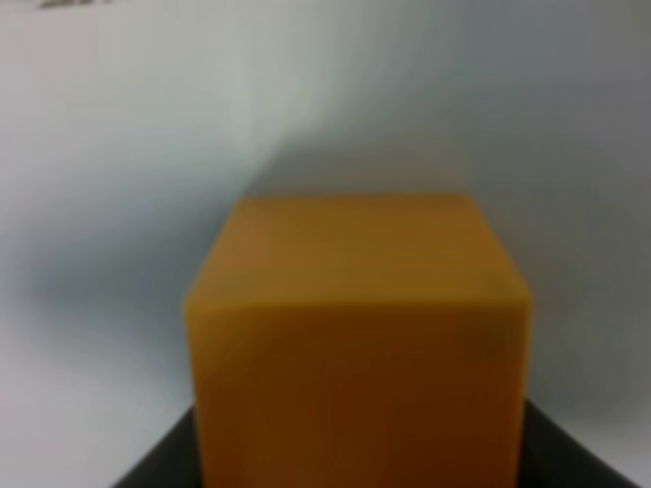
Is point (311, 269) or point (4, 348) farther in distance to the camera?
point (4, 348)

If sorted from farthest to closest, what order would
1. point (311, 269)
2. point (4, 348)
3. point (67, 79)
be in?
point (4, 348)
point (67, 79)
point (311, 269)

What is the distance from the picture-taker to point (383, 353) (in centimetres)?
8.1

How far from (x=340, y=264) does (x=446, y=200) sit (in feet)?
0.10

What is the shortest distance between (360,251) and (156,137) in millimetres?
45

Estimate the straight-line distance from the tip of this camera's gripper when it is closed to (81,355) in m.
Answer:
0.05

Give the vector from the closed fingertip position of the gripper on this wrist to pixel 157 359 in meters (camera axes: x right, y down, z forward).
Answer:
(-0.037, -0.007, 0.006)

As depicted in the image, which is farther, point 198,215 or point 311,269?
point 198,215

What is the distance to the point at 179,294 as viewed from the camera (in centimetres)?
12.0

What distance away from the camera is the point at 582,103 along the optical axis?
10.1 centimetres

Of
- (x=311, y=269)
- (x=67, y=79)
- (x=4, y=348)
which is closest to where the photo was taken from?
(x=311, y=269)

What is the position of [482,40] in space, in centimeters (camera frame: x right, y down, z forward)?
(2.4, -3.2, 9.8)

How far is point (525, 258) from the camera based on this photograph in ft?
0.36

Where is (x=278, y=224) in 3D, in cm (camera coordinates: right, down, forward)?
(-0.8, -0.3, 10.1)

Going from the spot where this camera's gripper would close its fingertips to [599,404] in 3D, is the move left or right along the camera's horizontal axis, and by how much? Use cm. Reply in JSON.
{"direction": "right", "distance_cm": 4.0}

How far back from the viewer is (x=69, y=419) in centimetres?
13.4

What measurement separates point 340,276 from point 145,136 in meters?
0.05

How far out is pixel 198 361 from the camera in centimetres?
8.2

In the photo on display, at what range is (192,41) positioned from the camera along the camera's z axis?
0.338ft

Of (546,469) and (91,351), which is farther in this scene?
(91,351)

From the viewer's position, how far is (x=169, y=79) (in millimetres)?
106

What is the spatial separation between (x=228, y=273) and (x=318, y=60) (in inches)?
1.59

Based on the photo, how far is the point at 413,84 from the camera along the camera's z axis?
0.10 metres

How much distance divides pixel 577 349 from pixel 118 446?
81 mm

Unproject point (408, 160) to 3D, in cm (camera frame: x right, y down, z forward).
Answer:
(1.4, -1.5, 10.7)

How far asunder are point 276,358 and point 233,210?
0.111ft
